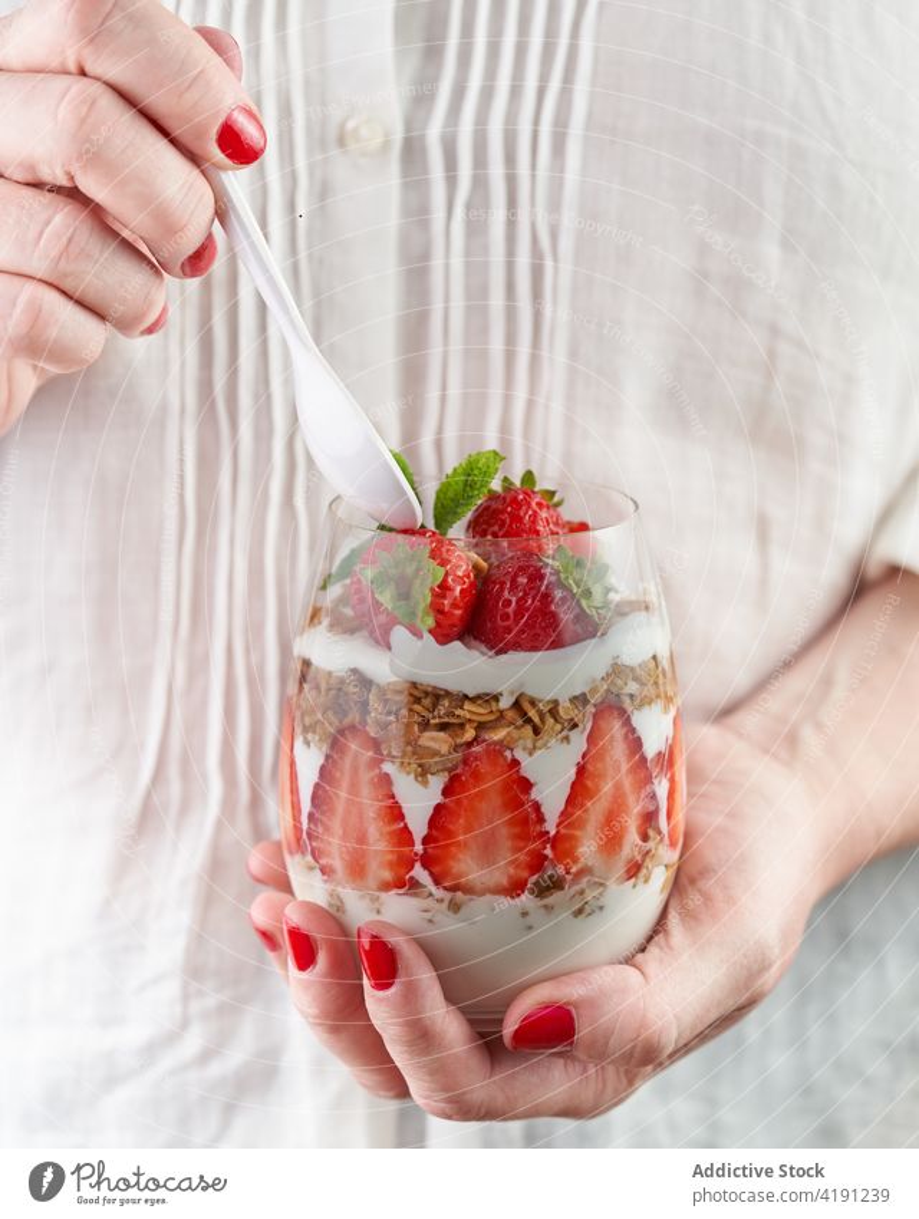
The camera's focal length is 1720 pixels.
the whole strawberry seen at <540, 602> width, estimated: 3 centimeters
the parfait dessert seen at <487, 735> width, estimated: 8 centimeters
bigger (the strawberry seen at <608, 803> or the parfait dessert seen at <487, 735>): The parfait dessert
